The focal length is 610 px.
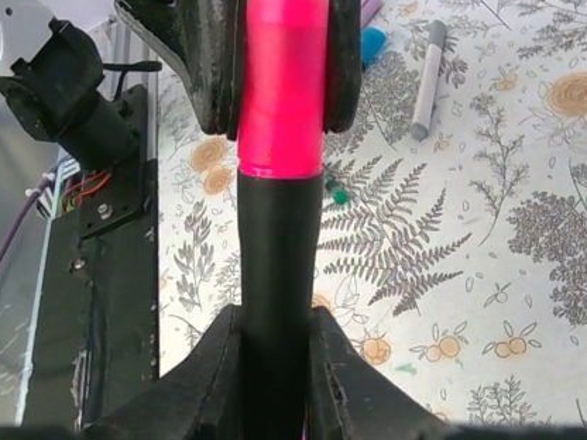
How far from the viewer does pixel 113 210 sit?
55.5 centimetres

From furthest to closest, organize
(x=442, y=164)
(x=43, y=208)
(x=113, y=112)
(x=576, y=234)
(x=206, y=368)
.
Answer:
(x=43, y=208)
(x=113, y=112)
(x=442, y=164)
(x=576, y=234)
(x=206, y=368)

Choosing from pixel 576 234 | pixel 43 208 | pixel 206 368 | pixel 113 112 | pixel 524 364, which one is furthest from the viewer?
pixel 43 208

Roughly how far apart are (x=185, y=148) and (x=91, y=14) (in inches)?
14.51

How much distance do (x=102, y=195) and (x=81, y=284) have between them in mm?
96

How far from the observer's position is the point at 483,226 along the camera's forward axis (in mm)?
386

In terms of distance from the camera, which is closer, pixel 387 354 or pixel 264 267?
pixel 264 267

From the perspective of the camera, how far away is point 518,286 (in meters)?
0.35

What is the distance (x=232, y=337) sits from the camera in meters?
0.12

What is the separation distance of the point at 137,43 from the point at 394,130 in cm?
41.6

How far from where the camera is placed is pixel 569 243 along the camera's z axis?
1.162 ft

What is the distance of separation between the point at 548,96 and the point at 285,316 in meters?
0.37

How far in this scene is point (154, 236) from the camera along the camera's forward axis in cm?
52.1

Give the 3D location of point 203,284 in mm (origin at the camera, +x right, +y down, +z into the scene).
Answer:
(-68, 49, 462)

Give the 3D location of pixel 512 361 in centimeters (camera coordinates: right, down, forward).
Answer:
(11.8, 7.6, 32.8)

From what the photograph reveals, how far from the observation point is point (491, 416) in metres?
0.32

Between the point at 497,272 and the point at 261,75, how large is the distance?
0.29m

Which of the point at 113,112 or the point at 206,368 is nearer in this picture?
the point at 206,368

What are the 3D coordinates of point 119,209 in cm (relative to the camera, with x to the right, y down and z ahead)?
(-15.9, -0.9, 55.2)

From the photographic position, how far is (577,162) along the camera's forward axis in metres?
0.38

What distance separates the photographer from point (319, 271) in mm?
422

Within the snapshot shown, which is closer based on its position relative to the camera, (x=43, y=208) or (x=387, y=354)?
(x=387, y=354)

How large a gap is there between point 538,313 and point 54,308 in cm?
38.6
